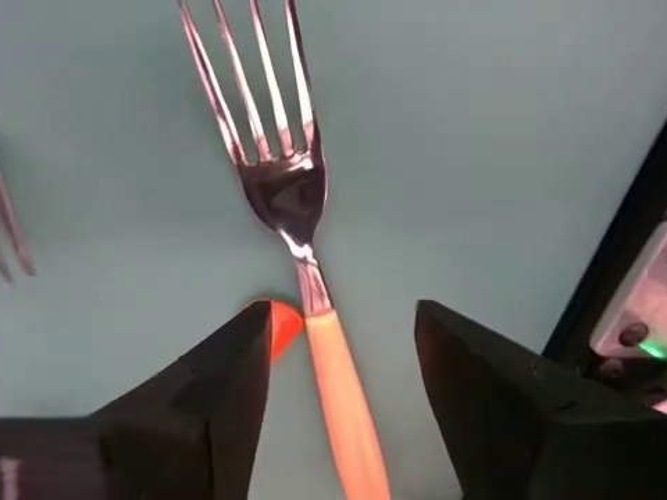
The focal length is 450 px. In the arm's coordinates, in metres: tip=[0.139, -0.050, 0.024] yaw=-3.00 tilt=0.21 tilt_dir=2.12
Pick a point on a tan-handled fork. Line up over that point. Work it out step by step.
Tan-handled fork: pixel (292, 209)
Spot straight below the gripper: (338, 254)
Error right in the picture ~ -0.014 m
Error up in the picture ~ 0.017 m
Picture right, in the arm's axes = (cos(yaw), sin(yaw)) = (cos(-3.00), sin(-3.00)) = (-0.990, -0.141)
Picture up, in the arm's axes = (-sin(yaw), cos(yaw)) = (0.141, -0.990)
Move = error right * picture right + error up * picture up = -0.014 * (-0.990, -0.141) + 0.017 * (0.141, -0.990) = (0.016, -0.015) m
Goal = tip + move = (0.139, -0.050) + (0.016, -0.015) = (0.155, -0.065) m
Distance to move = sqrt(0.016**2 + (-0.015)**2) = 0.022 m
Lined up already (within 0.02 m)? 0.022 >= 0.02, so no
